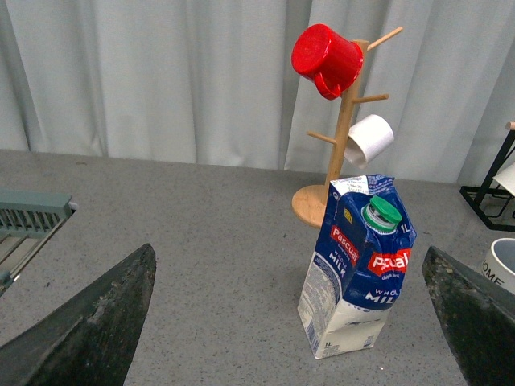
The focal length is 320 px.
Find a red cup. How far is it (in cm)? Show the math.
Pixel: (327, 59)
Edge pixels: (298, 38), (353, 80)
Size in the image = √((353 − 298)² + (80 − 38)²) = 69 px
True size ≈ 9.2 cm
Distance from the camera = focal length × true size ÷ size in the image = 320 × 9.2 ÷ 69 = 42.7 cm
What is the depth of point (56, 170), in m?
0.666
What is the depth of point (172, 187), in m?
0.635
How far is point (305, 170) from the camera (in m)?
0.718
